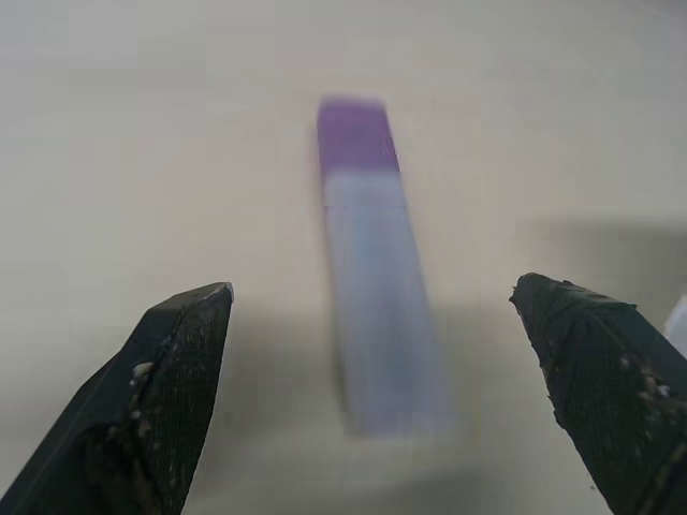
Question: i need the depth for the point at <308, 302>
Reply in plain English.
Answer: The z-distance from the camera to the point at <308, 302> is 13.3 cm.

Question: So how far away from us is the point at <409, 371> in this picture? Reply in plain English.
Answer: The range from the camera to the point at <409, 371> is 12.4 cm.

Question: Depth comparison between the point at <600, 330> and the point at <331, 376>: which is farther? Reply in plain English.
Answer: Of the pair the point at <600, 330> and the point at <331, 376>, the one farther out is the point at <331, 376>.

